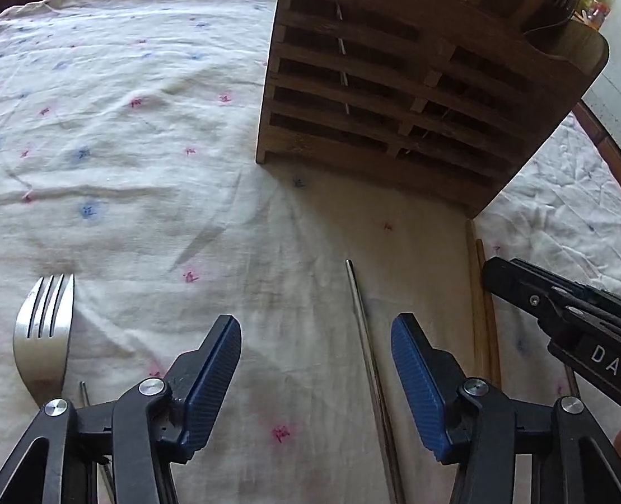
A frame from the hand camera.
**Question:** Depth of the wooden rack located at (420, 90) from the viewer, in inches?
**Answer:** About 5.3in.

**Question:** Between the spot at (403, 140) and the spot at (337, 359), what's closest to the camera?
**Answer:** The spot at (337, 359).

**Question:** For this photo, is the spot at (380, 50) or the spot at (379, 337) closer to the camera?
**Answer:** The spot at (380, 50).

